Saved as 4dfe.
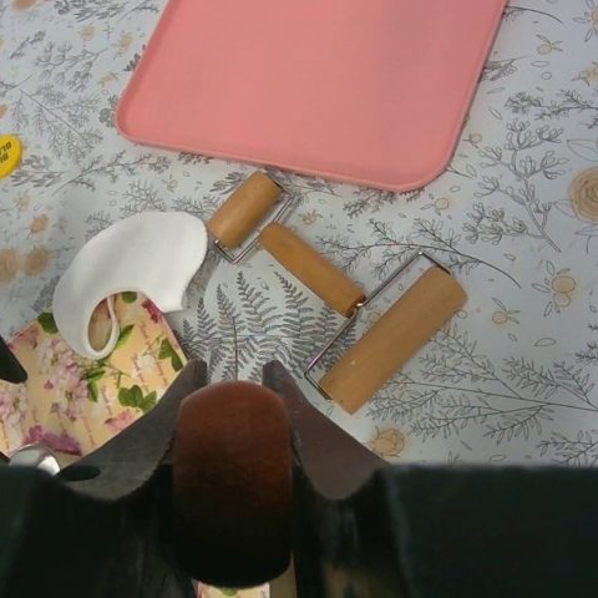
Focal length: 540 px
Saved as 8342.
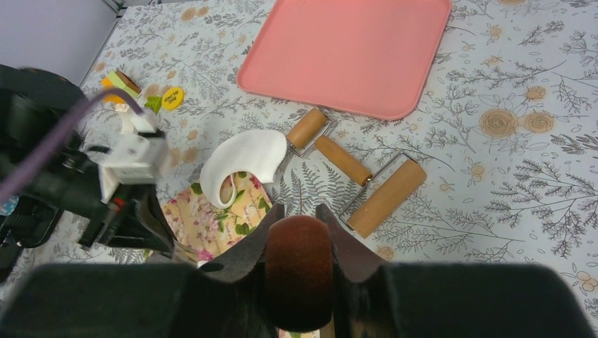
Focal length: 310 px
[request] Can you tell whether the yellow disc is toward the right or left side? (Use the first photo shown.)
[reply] Left
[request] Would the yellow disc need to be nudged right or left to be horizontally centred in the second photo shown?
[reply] Right
